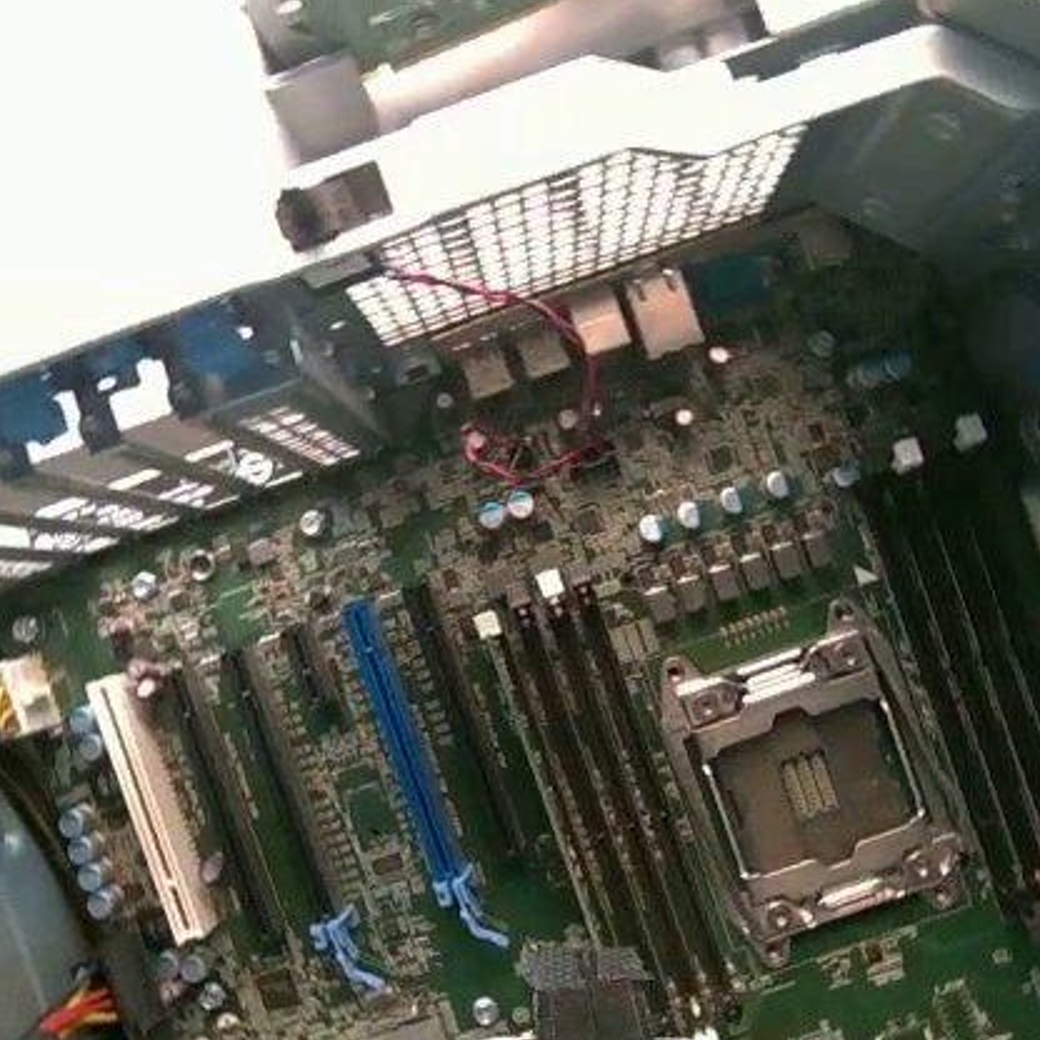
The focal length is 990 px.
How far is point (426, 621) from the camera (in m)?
0.304
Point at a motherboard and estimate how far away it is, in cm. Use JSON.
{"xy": [708, 716], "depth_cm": 30.5}
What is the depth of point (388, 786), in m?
0.316
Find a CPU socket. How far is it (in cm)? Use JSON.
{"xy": [816, 783], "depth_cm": 31.1}
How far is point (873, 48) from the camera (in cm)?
17.6
